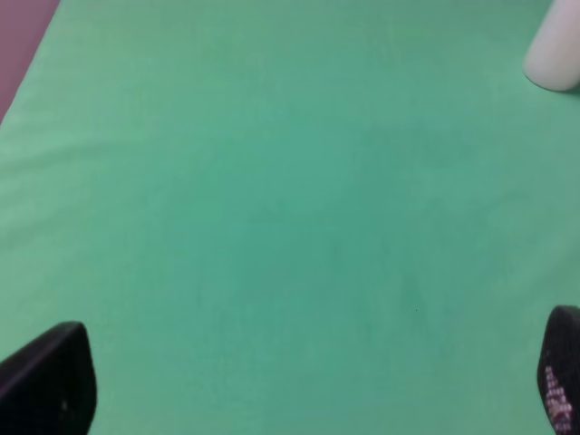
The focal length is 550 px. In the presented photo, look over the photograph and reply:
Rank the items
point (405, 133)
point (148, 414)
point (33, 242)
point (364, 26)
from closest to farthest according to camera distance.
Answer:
point (148, 414)
point (33, 242)
point (405, 133)
point (364, 26)

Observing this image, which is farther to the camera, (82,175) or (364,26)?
(364,26)

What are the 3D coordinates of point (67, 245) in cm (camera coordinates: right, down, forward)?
(-15.1, 2.1, 38.0)

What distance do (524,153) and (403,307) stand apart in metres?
0.165

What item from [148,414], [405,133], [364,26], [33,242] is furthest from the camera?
[364,26]

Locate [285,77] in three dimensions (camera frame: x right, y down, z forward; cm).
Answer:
(-0.3, -11.5, 46.4)

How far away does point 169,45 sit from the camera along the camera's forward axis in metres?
0.479

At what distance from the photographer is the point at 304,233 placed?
388 millimetres

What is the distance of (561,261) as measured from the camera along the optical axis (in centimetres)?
38.1

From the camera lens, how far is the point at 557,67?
44.4cm

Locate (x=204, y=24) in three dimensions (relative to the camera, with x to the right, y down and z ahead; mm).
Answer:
(-75, -169, 494)

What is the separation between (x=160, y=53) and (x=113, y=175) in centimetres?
12.9

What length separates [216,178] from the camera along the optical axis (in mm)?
410

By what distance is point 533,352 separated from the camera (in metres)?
0.349

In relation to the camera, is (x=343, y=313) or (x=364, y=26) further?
(x=364, y=26)

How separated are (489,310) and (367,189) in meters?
0.118

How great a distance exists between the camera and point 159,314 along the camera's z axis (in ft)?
1.166

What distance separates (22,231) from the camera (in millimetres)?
384

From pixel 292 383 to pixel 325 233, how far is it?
0.107m

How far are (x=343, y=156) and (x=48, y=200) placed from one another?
218mm

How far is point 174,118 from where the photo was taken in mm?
438

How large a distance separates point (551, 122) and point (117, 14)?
38.1 centimetres
